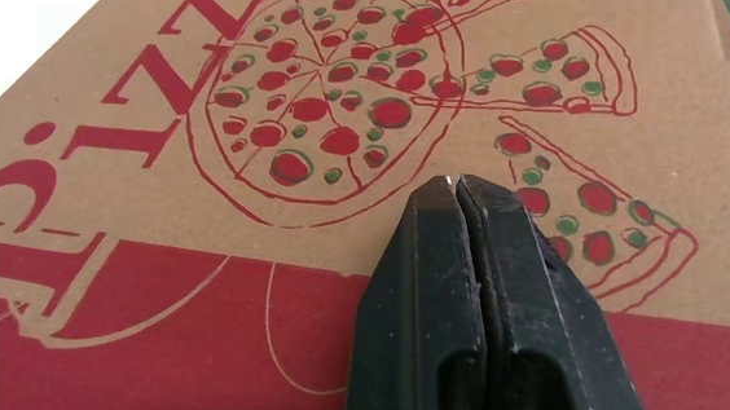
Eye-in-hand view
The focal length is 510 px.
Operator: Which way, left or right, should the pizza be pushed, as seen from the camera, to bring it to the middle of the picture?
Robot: left
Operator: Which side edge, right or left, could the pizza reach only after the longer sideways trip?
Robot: left
